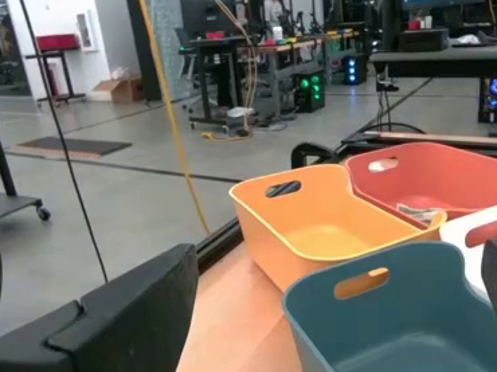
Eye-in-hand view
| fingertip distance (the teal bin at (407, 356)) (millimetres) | 262 |
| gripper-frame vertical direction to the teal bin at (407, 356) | down |
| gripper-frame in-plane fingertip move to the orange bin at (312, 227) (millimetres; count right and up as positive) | (8, -185) |
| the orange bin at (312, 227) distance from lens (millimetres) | 542 |
